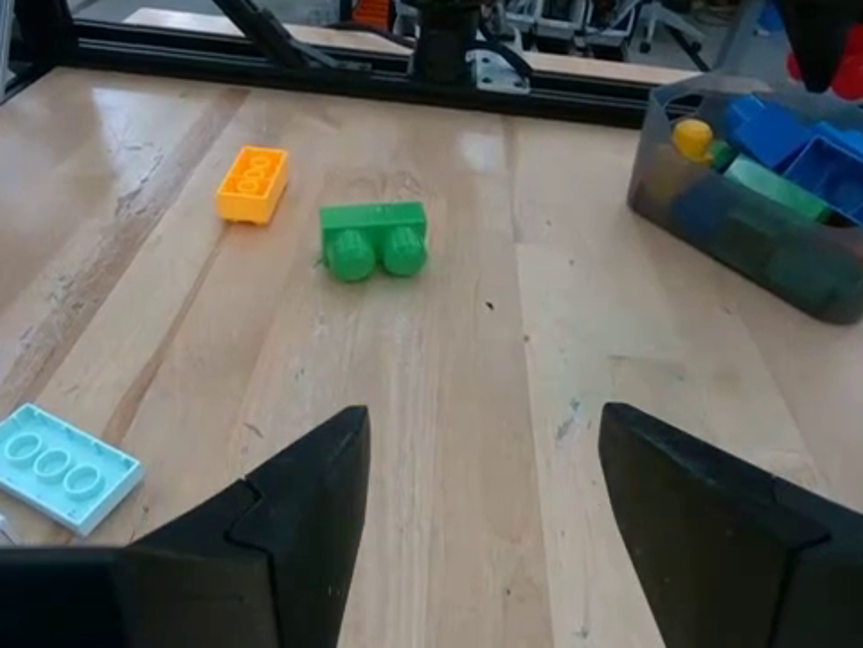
<question>How far from the camera would you say the green block @ (374, 233) is in cm? A rough figure will do. Leave out the unit.</question>
<answer>34</answer>
<question>gap between jaw tips and the orange block @ (254, 182) in cm? A rough figure will do. Leave out the unit.</question>
<answer>32</answer>
<question>Lateral offset, tool tip to the light-blue block @ (38, 458) in cm? A rough figure will do. Leave out the unit. Positive means right.</question>
<answer>-17</answer>
<question>Which way, and how far, should the hand shift sideways to be centered on the green block @ (374, 233) in cm? A rough figure will do. Leave out the unit. Positive means right.</question>
<answer>-4</answer>
<question>how far in front of the tool tip is the light-blue block @ (38, 458), along the approach
Answer in cm. A rough figure will do. Leave out the unit.</question>
<answer>10</answer>
